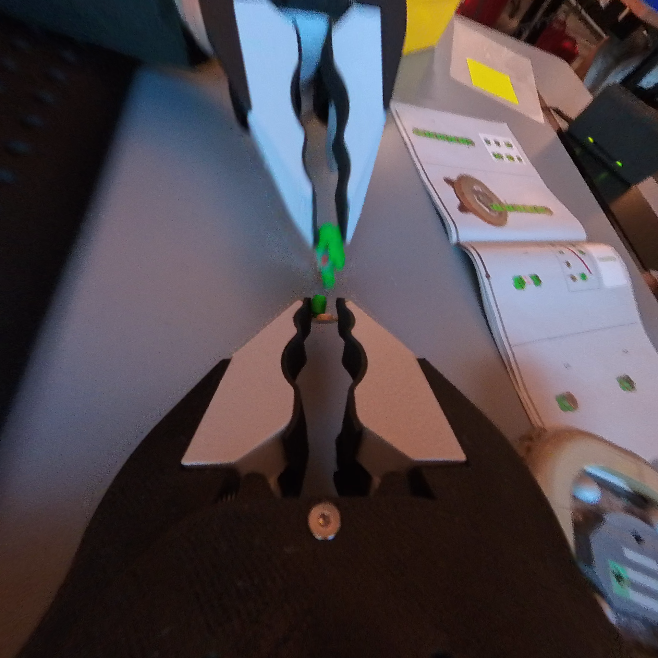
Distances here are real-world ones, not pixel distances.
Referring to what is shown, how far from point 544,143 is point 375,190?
311 millimetres

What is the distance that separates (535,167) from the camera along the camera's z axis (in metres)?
0.33

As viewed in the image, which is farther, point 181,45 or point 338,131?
point 181,45

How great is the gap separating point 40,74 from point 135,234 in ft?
0.37

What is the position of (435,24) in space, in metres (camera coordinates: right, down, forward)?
(0.137, -0.393, 0.357)

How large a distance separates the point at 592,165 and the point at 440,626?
561 millimetres

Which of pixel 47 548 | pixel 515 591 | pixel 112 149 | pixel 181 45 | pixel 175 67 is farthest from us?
pixel 175 67

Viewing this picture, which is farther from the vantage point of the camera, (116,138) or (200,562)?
(116,138)

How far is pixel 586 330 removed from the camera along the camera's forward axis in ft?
0.76

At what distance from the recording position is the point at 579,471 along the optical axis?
116 mm

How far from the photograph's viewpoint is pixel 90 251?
0.15m

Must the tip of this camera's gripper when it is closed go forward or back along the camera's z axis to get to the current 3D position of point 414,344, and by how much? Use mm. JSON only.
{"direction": "forward", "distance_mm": 31}

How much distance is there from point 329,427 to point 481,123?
0.41 metres

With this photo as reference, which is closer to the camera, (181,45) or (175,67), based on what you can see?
(181,45)

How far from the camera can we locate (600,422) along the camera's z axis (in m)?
0.20

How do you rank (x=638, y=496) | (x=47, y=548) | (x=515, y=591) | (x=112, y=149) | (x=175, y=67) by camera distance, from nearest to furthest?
1. (x=515, y=591)
2. (x=47, y=548)
3. (x=638, y=496)
4. (x=112, y=149)
5. (x=175, y=67)

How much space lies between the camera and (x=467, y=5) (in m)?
2.56

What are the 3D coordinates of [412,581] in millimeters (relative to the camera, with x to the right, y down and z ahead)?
(13, 39, 43)

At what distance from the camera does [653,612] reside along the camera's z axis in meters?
0.10

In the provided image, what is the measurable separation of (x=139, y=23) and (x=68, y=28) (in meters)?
0.05

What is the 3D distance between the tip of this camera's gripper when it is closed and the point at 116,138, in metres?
0.18

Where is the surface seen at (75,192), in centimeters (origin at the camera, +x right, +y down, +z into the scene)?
(-14.0, -7.5, 15.2)

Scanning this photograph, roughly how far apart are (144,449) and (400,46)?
19.3 cm

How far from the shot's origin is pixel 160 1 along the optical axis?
0.19 meters

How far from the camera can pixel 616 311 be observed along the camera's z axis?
0.25 m

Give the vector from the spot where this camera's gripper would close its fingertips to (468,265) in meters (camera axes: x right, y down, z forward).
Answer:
(0.118, -0.040, 0.077)

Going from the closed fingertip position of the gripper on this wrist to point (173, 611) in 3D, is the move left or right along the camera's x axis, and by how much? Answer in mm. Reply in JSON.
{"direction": "left", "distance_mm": 21}
